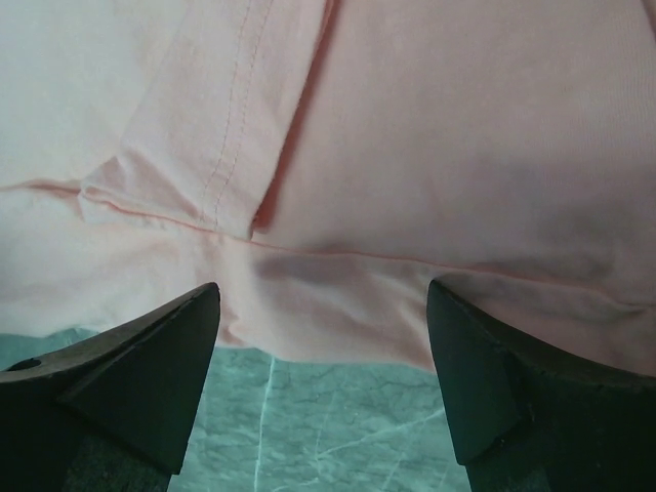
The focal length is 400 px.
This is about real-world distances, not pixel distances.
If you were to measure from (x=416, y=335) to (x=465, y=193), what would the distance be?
0.201ft

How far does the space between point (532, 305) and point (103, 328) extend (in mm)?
238

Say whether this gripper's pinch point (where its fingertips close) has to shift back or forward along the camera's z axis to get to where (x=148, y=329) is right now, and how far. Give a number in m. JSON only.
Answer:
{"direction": "back", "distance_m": 0.051}

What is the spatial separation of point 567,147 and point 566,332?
0.206ft

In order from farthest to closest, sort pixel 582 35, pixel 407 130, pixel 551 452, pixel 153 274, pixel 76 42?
1. pixel 153 274
2. pixel 76 42
3. pixel 407 130
4. pixel 582 35
5. pixel 551 452

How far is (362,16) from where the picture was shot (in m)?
0.12

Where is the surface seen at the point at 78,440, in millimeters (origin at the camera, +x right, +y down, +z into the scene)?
(-45, 34, 69)

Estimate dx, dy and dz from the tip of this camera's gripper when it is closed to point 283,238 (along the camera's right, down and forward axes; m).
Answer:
(-0.016, -0.021, 0.015)

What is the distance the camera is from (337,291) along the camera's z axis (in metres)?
0.17

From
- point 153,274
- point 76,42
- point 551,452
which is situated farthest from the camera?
point 153,274

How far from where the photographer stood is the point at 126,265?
211 mm

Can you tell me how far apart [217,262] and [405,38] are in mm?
119

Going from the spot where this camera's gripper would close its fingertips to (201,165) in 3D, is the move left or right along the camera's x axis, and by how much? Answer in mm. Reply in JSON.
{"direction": "left", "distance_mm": 49}

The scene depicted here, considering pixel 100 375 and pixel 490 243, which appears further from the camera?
pixel 490 243

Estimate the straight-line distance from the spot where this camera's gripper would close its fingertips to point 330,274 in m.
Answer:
0.01

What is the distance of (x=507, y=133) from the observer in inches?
4.61

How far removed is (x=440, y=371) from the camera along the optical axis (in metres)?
0.13

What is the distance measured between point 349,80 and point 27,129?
0.17m

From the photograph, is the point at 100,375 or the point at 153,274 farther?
the point at 153,274

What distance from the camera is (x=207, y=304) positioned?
0.439 ft

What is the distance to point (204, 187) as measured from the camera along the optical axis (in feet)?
0.54

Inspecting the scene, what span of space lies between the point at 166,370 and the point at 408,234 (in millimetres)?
88

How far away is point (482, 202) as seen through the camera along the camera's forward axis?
0.421 feet

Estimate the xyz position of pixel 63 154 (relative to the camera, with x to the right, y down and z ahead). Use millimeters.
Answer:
(-134, -44, 195)

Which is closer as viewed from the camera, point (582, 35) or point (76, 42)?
point (582, 35)

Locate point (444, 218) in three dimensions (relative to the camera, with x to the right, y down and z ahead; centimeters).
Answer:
(3.6, -0.8, 13.5)

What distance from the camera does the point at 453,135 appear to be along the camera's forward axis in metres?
0.12
